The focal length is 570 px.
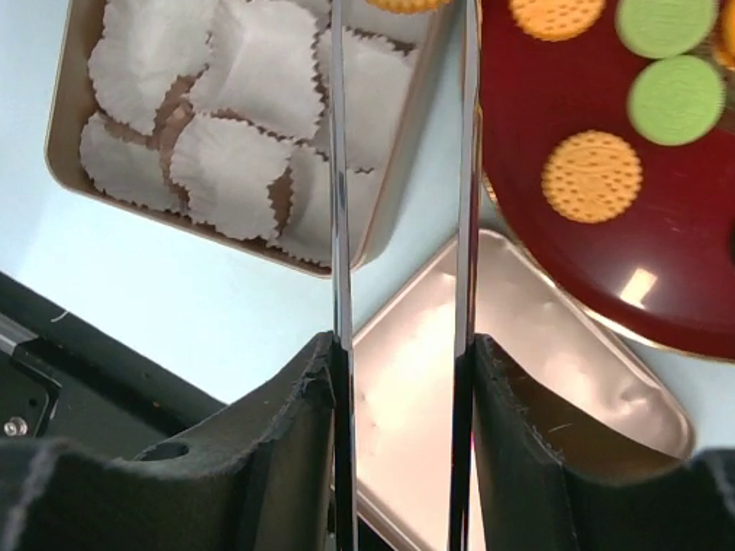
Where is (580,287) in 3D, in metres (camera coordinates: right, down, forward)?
(0.115, 0.007, 0.299)

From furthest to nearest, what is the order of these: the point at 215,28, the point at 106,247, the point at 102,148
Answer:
the point at 106,247 > the point at 102,148 > the point at 215,28

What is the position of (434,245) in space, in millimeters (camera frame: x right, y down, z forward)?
(39, -17, 329)

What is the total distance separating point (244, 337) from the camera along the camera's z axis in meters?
0.367

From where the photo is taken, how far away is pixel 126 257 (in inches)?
14.84

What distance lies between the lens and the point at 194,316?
0.372m

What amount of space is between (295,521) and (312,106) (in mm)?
259

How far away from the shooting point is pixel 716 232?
287mm

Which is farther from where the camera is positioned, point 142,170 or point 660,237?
point 142,170

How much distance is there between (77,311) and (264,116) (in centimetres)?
18.8

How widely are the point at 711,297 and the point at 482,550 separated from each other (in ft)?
0.668

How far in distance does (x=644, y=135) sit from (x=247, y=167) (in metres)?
0.213

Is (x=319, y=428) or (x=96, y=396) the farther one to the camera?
(x=96, y=396)

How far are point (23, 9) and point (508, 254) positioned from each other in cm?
33.3

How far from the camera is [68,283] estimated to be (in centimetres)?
39.0

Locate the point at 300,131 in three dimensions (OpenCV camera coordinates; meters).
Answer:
(-0.036, -0.079, 0.316)

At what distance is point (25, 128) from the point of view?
14.90 inches

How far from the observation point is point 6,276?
409 mm

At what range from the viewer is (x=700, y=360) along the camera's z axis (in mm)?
277

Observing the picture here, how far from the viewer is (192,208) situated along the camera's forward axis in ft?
1.068

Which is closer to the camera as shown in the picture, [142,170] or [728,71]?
[728,71]

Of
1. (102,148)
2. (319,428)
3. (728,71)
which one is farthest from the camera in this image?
(102,148)

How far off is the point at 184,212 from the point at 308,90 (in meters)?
0.099
